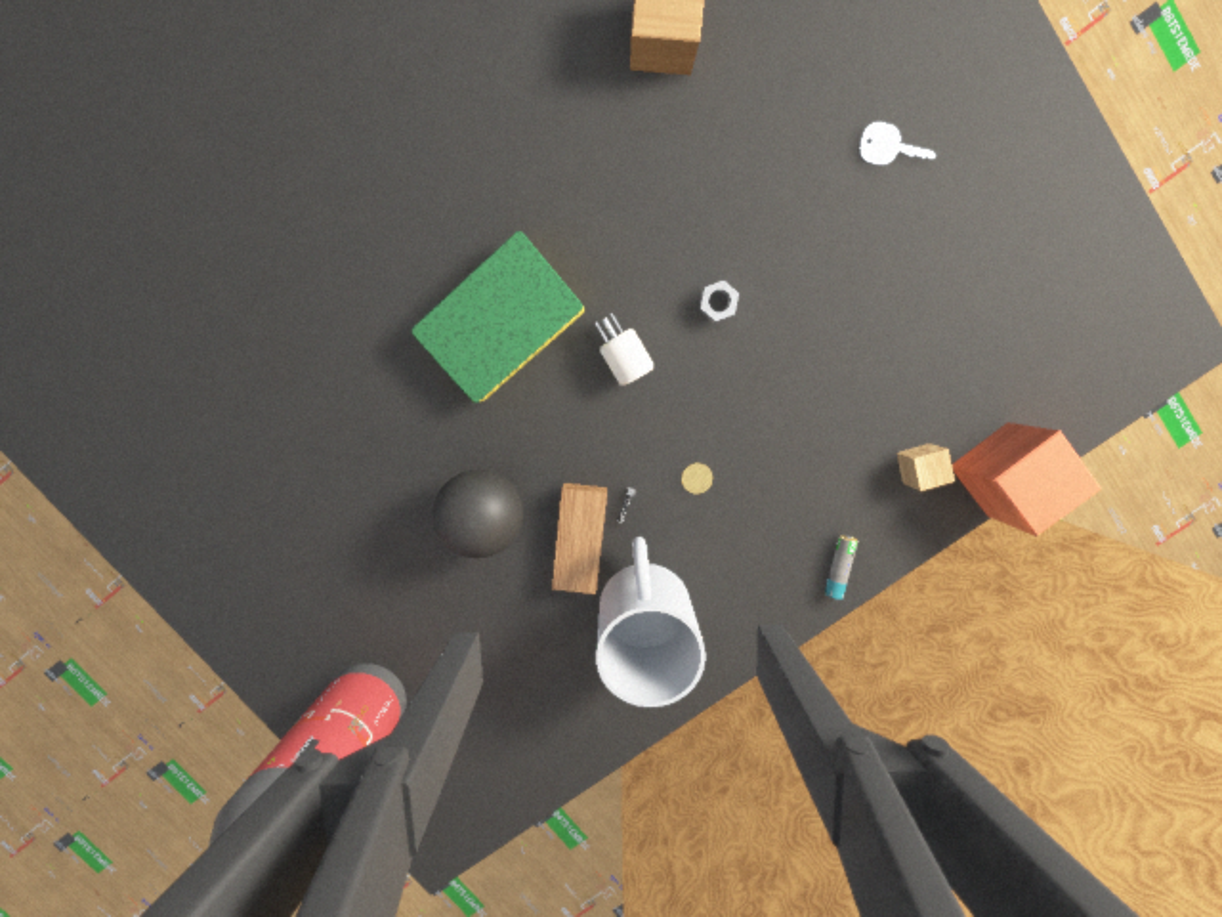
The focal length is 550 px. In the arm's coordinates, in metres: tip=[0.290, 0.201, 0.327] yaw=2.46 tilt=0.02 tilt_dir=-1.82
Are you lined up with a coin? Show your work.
Coin: at (697, 478)
Where the gripper would land: (616, 466)
Offset right in the picture ≈ 0.065 m
Offset up in the picture ≈ -0.012 m
Picture right, in the arm's axes = (cos(yaw), sin(yaw)) = (cos(2.46), sin(2.46)) = (-0.777, 0.630)
Picture up, in the arm's axes = (-sin(yaw), cos(yaw)) = (-0.630, -0.777)
Move = offset right × picture right + offset up × picture up = 0.065 × (-0.777, 0.630) + (-0.012) × (-0.630, -0.777) = (-0.043, 0.050) m
Goal = tip + move = (0.290, 0.201) + (-0.043, 0.050) = (0.247, 0.251) m
Length of the move = √((-0.043)² + 0.050²) = 0.066 m
Lined up (within 0.02 m)? 0.066 ≥ 0.02, so no
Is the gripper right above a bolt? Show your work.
Bolt: at (627, 501)
Where the gripper would land: (616, 466)
Offset right in the picture ≈ 0.007 m
Offset up in the picture ≈ -0.028 m
Picture right, in the arm's axes = (cos(yaw), sin(yaw)) = (cos(2.46), sin(2.46)) = (-0.777, 0.630)
Picture up, in the arm's axes = (-sin(yaw), cos(yaw)) = (-0.630, -0.777)
Move = offset right × picture right + offset up × picture up = 0.007 × (-0.777, 0.630) + (-0.028) × (-0.630, -0.777) = (0.012, 0.026) m
Goal = tip + move = (0.290, 0.201) + (0.012, 0.026) = (0.302, 0.227) m
Length of the move = √(0.012² + 0.026²) = 0.029 m
Lined up (within 0.02 m)? 0.029 ≥ 0.02, so no
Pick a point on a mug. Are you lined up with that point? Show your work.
Mug: at (648, 640)
Where the gripper would land: (616, 466)
Offset right in the picture ≈ 0.023 m
Offset up in the picture ≈ -0.150 m
Picture right, in the arm's axes = (cos(yaw), sin(yaw)) = (cos(2.46), sin(2.46)) = (-0.777, 0.630)
Picture up, in the arm's axes = (-sin(yaw), cos(yaw)) = (-0.630, -0.777)
Move = offset right × picture right + offset up × picture up = 0.023 × (-0.777, 0.630) + (-0.150) × (-0.630, -0.777) = (0.077, 0.131) m
Goal = tip + move = (0.290, 0.201) + (0.077, 0.131) = (0.367, 0.332) m
Length of the move = √(0.077² + 0.131²) = 0.152 m
Lined up (within 0.02 m)? 0.152 ≥ 0.02, so no
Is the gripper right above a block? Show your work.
Block: at (579, 537)
Where the gripper would land: (616, 466)
Offset right in the picture ≈ -0.030 m
Offset up in the picture ≈ -0.053 m
Picture right, in the arm's axes = (cos(yaw), sin(yaw)) = (cos(2.46), sin(2.46)) = (-0.777, 0.630)
Picture up, in the arm's axes = (-sin(yaw), cos(yaw)) = (-0.630, -0.777)
Move = offset right × picture right + offset up × picture up = -0.030 × (-0.777, 0.630) + (-0.053) × (-0.630, -0.777) = (0.057, 0.022) m
Goal = tip + move = (0.290, 0.201) + (0.057, 0.022) = (0.347, 0.223) m
Length of the move = √(0.057² + 0.022²) = 0.061 m
Lined up (within 0.02 m)? 0.061 ≥ 0.02, so no
